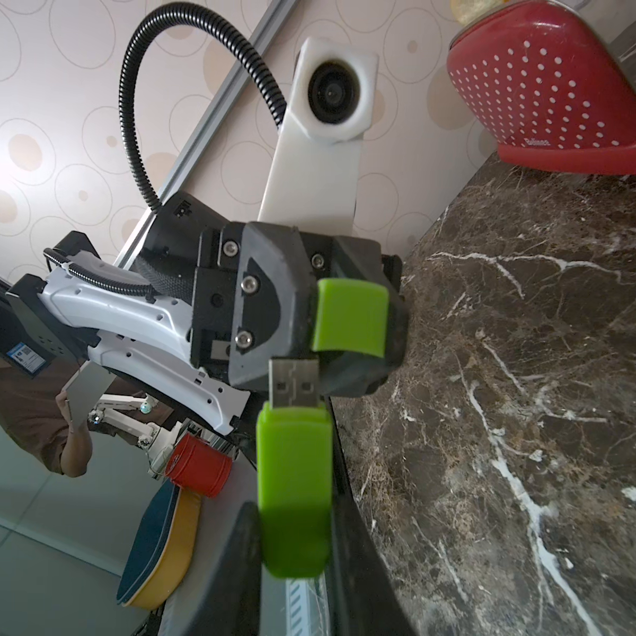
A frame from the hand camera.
[request] What would you say the width of the green cover at (x=293, y=429) is in inches? Digits only.
[reply] 0.7
[request] The green cover at (x=293, y=429) — depth in inches? Digits only.
[reply] 3.4
